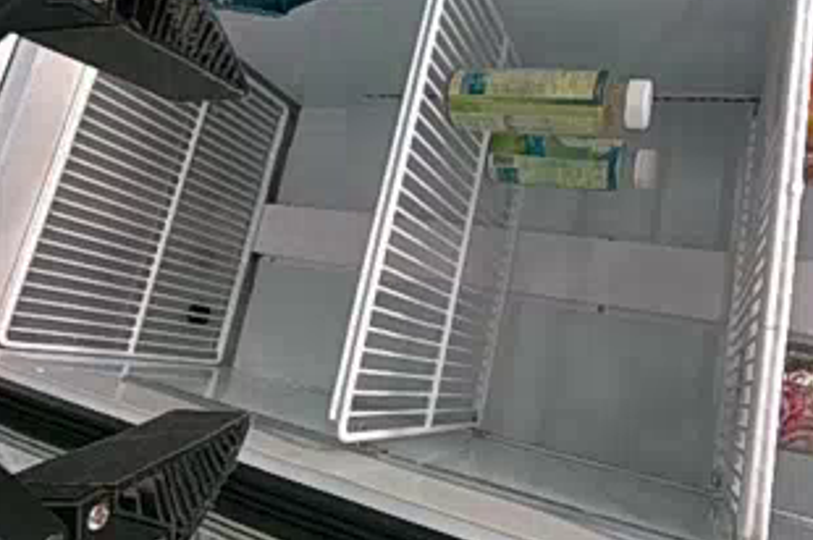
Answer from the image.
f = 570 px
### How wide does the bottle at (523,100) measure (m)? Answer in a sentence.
In reality, the bottle at (523,100) is 0.051 m wide.

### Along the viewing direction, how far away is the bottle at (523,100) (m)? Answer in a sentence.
The bottle at (523,100) lies at roughly 0.493 m from the camera.

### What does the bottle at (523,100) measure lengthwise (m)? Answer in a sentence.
The true length of the bottle at (523,100), not its pixel size, is 0.174 m.

